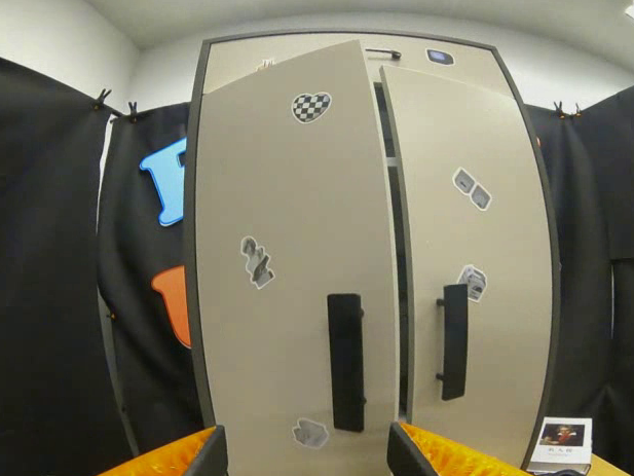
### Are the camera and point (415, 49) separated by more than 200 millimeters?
Yep

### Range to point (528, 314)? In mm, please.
343 millimeters

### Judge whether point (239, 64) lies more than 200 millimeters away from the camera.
Yep

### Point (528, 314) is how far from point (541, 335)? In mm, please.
52 millimeters

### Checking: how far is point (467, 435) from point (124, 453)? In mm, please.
1121 millimeters

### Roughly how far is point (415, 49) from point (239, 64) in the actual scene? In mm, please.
286 millimeters

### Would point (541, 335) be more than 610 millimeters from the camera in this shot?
Nope

